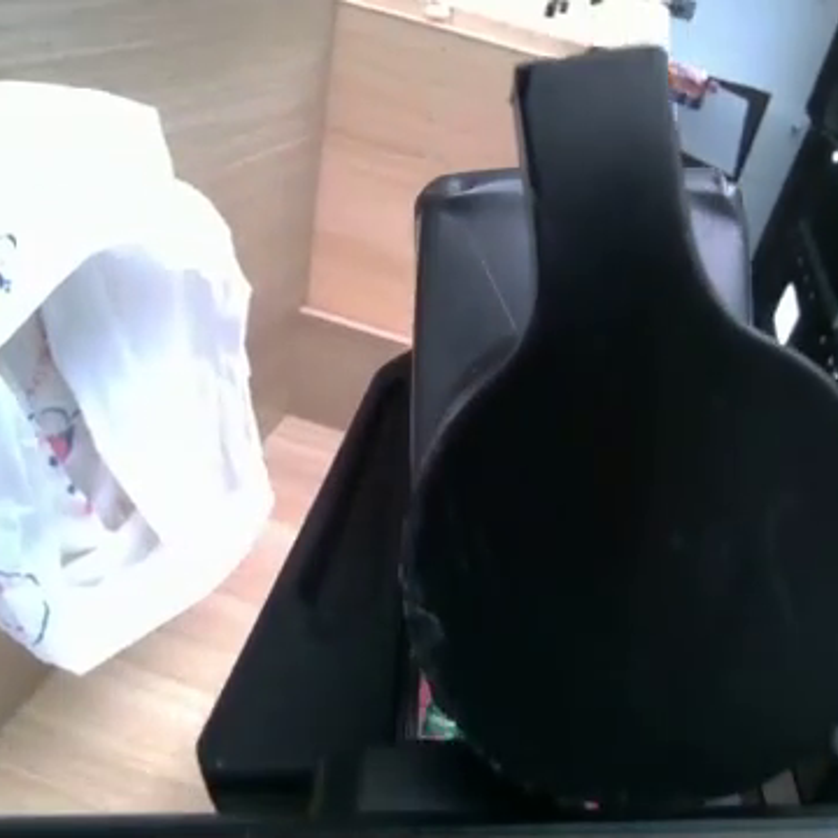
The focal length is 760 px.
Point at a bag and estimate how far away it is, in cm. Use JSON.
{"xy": [29, 222], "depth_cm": 33.1}
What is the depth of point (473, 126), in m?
0.735
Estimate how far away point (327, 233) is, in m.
0.820
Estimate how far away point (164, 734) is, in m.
0.530
